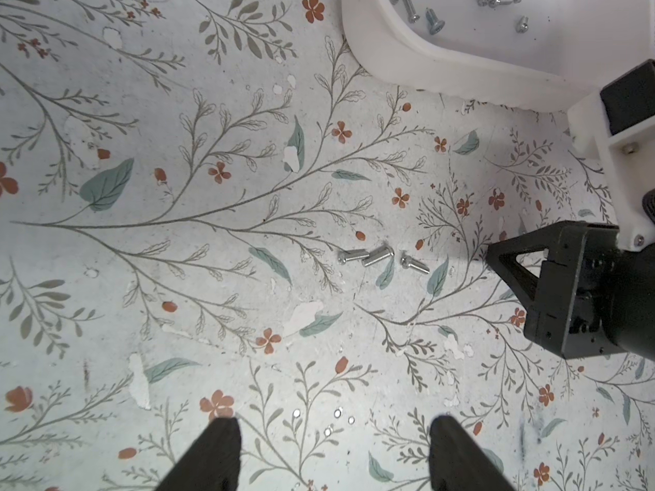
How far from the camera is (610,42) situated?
27.7 cm

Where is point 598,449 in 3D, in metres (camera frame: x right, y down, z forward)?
(0.257, 0.181, 0.323)

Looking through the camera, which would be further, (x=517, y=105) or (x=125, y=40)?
(x=517, y=105)

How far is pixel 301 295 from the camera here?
23.1 cm

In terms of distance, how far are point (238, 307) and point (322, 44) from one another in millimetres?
173

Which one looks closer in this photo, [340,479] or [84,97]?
[84,97]

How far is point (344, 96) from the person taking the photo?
0.790 ft

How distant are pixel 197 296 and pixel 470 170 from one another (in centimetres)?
21.8

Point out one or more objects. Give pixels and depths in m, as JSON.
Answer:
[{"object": "storage box", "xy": [404, 56], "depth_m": 0.199}]

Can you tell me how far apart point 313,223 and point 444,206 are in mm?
106

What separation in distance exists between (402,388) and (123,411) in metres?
0.176

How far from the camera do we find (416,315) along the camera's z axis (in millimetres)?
258

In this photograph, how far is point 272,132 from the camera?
224 mm

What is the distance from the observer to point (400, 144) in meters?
0.254

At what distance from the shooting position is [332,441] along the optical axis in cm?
23.7

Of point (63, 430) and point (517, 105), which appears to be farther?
point (517, 105)

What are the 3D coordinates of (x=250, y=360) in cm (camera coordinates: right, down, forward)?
(-4.7, 6.7, 22.0)

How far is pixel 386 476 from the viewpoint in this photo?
9.85 inches
